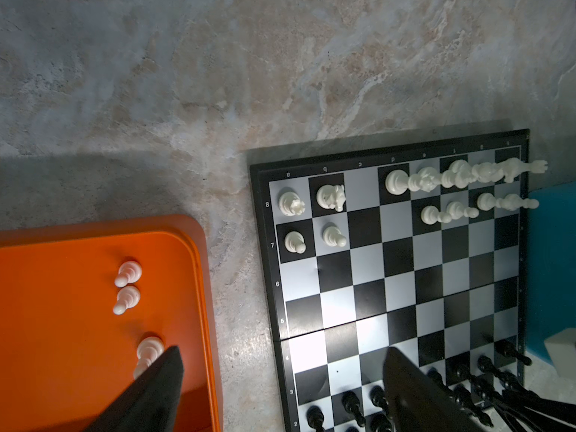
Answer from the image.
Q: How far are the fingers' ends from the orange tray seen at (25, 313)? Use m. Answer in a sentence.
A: I'd put it at 0.213 m.
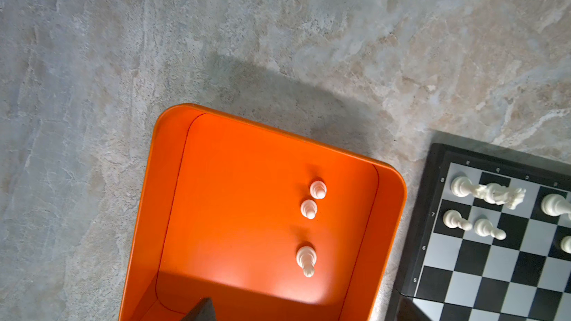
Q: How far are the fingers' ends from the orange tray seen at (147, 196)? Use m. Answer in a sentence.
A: I'd put it at 0.136 m.
